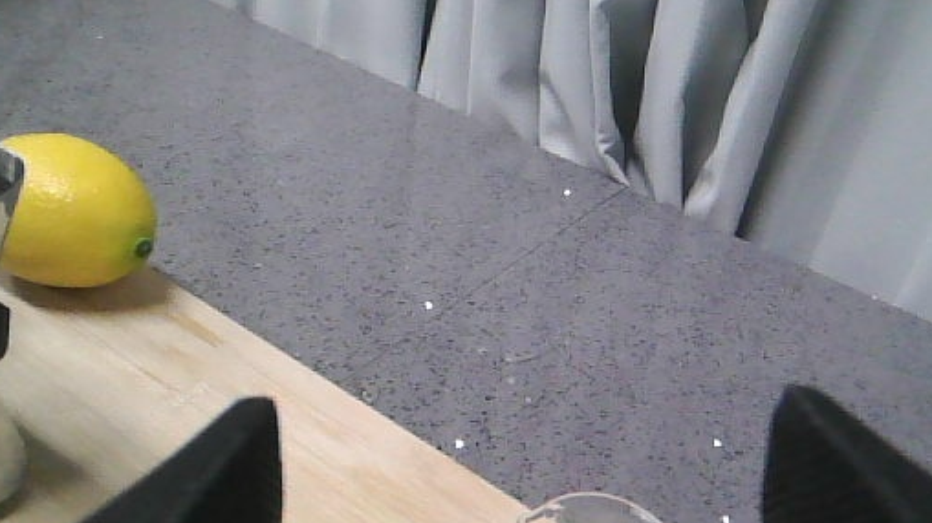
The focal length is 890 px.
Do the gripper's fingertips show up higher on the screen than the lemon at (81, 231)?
No
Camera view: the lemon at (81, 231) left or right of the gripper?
Left
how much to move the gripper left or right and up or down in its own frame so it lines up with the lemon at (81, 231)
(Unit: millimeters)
186 millimeters left, 68 millimeters down
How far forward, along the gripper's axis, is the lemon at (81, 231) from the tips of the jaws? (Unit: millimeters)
251 millimeters
